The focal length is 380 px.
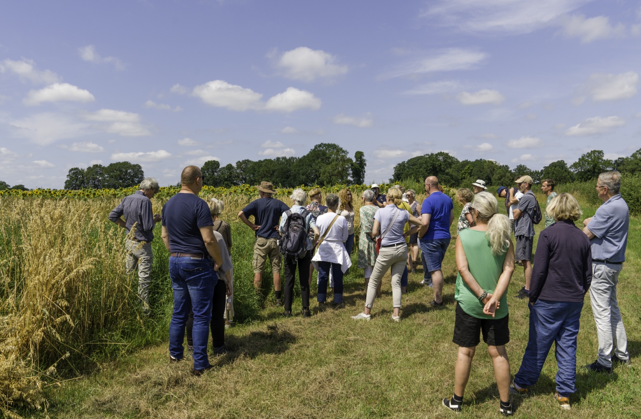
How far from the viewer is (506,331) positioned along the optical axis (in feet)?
10.4

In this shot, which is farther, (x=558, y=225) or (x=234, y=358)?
(x=234, y=358)

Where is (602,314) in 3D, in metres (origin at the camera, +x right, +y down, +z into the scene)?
(3.04, 1.14, 4.07)

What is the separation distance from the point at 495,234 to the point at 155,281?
4.97m

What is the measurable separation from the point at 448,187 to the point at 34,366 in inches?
920

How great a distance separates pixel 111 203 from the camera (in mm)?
13166

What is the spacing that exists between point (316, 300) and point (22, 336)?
14.2 feet

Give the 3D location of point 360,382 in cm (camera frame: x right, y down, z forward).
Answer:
(41, 179, 390)

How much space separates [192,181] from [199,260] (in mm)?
856

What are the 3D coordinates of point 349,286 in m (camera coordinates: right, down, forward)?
(0.62, 1.63, 7.97)

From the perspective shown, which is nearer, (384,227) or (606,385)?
(606,385)

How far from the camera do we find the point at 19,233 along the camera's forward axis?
581cm

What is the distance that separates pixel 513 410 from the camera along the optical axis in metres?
3.38

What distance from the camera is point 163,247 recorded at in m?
7.22

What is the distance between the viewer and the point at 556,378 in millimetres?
3489

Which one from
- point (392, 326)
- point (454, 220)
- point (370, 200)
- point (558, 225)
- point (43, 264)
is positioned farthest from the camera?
point (454, 220)

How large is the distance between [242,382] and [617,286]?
7.81m

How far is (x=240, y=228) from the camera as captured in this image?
11.0 metres

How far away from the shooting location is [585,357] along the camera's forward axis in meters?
4.42

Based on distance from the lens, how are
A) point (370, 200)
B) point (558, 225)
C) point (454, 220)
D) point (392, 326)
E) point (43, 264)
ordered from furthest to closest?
1. point (454, 220)
2. point (370, 200)
3. point (392, 326)
4. point (43, 264)
5. point (558, 225)

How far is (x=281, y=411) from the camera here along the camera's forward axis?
338 centimetres

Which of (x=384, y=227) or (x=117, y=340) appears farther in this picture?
(x=384, y=227)

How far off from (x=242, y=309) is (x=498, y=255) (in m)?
4.17
